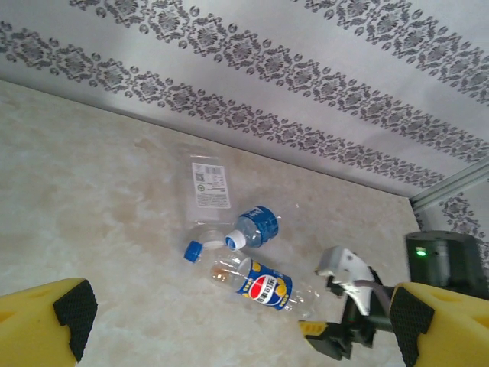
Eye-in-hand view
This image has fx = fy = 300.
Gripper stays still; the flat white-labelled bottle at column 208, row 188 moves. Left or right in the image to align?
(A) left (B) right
B
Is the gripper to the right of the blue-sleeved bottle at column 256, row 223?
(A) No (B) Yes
A
